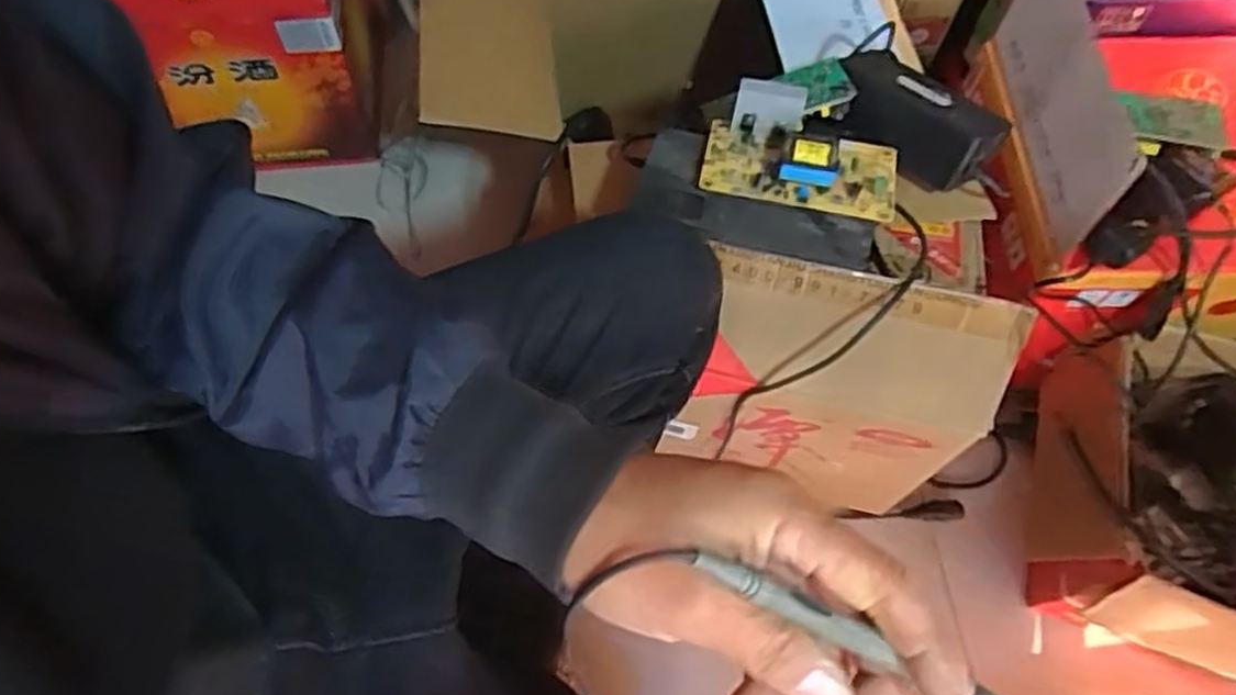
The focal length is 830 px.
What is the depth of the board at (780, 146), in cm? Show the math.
Edge pixels: (707, 134), (896, 169)
True span ≈ 15.6 cm
Span in the image = √((896 - 707)² + (169 - 134)²) = 192 px
Distance = focal length · true span / span in the image = 830 · 15.6 / 192 = 67.4 cm
